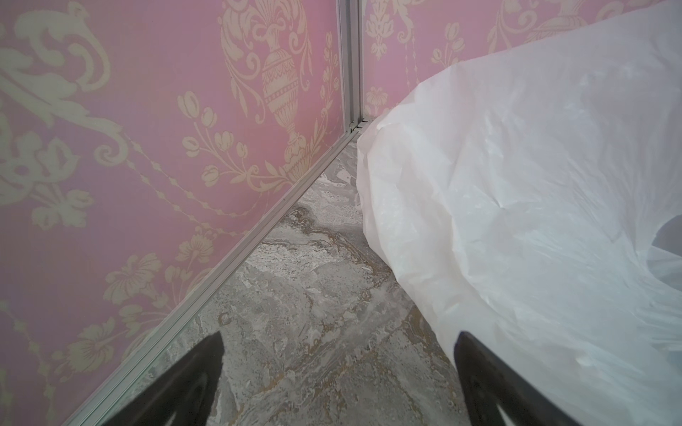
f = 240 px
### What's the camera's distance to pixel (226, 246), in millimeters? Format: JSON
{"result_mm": 339}

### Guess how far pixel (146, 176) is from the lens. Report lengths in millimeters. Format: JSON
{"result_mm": 230}

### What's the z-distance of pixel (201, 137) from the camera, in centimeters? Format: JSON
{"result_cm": 26.8}

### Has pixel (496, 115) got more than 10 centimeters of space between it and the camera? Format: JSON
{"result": true}

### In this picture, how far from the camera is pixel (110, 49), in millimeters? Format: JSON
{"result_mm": 187}

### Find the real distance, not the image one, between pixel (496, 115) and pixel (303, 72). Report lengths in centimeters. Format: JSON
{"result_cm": 29.8}

